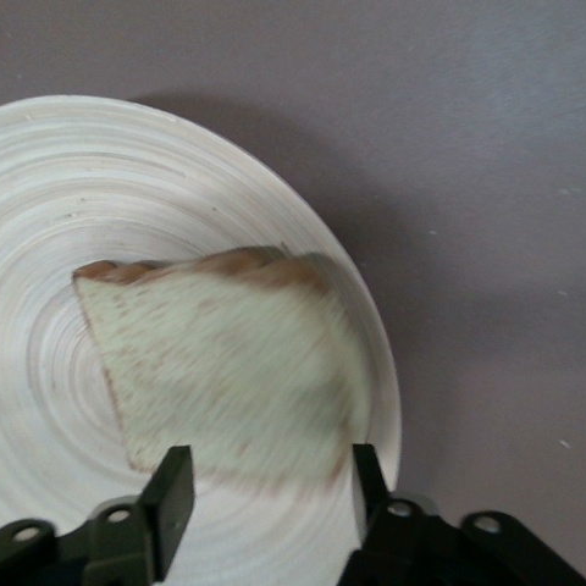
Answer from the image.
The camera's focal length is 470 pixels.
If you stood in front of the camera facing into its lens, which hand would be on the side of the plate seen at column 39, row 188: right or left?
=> right
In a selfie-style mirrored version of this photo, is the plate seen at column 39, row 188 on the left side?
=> no
